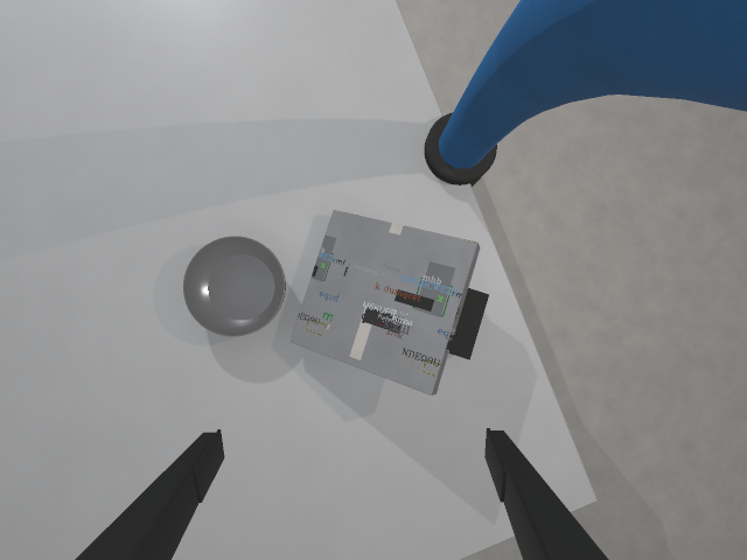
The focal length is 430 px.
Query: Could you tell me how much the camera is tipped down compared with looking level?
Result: 86°
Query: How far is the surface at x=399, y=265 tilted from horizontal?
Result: 23°
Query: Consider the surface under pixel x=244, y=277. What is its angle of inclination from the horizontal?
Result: 0°
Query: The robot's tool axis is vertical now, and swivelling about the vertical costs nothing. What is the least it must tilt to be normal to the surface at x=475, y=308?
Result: 0°
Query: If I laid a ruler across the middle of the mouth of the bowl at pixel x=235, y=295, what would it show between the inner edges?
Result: 5 inches
